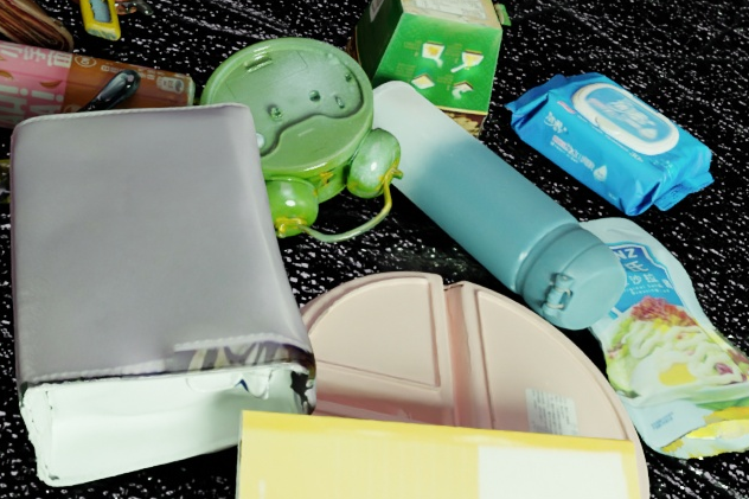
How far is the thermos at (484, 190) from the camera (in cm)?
73.3
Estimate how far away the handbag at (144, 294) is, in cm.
58.8
